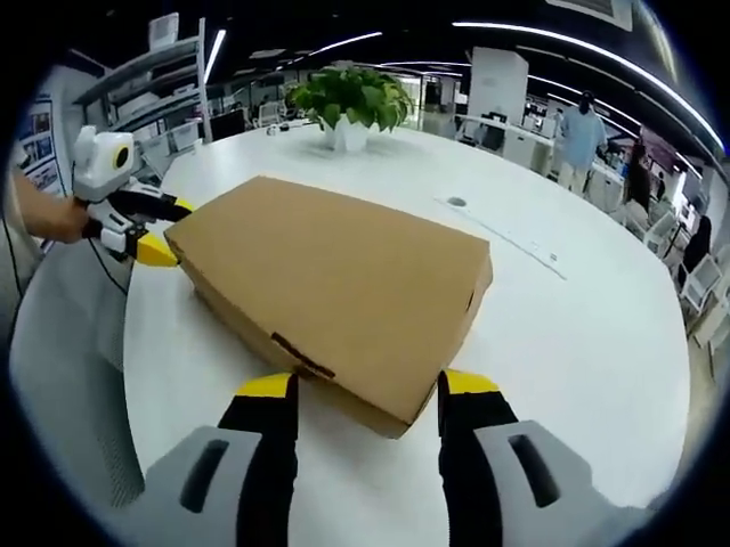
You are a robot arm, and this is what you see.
If you measured from the camera, would the point at (337,282) or the point at (326,103) be closer? Reply in plain English.

The point at (337,282), by the look of it.

Depth ordering question: the point at (350,385) in front of the point at (327,130) relative to the camera?

Yes

Along the viewing direction, how far away is the point at (261,83)? Reply in plain English.

The point at (261,83) sits about 180.3in away.

